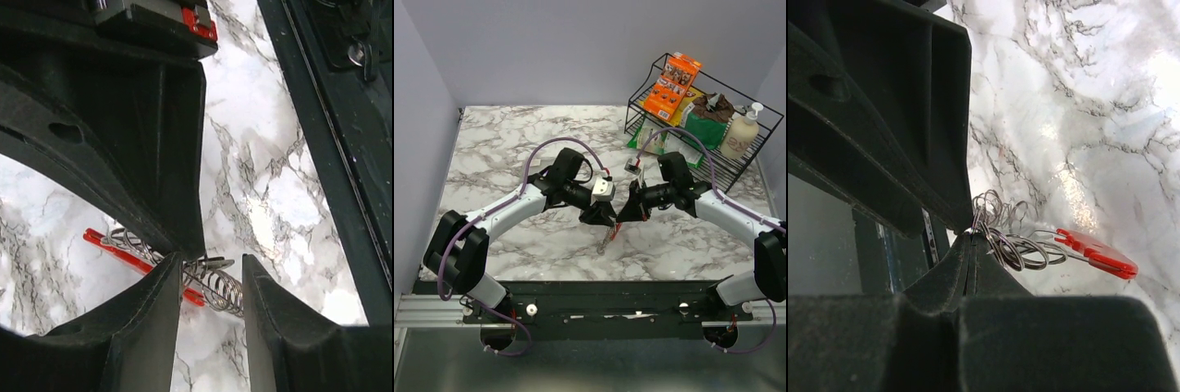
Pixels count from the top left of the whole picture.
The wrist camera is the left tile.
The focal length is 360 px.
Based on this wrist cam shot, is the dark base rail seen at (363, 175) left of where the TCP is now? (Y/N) N.
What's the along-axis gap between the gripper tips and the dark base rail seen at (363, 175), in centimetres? 16.2 centimetres.
